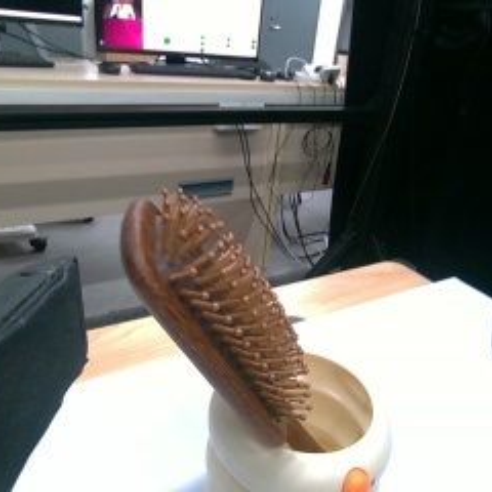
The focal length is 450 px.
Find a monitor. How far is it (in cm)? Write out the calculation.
Pixel: (179, 29)
Edge pixels: (97, 31), (259, 31)
Apparent span = 259 − 97 = 162 px
Real span ≈ 59.9 cm
Depth = focal length × real span ÷ apparent span = 450 × 59.9 ÷ 162 = 166.4 cm
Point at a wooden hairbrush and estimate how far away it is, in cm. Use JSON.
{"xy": [210, 300], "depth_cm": 17.2}
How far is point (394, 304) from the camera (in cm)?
52.8
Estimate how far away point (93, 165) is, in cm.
133.6
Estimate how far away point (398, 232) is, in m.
1.556
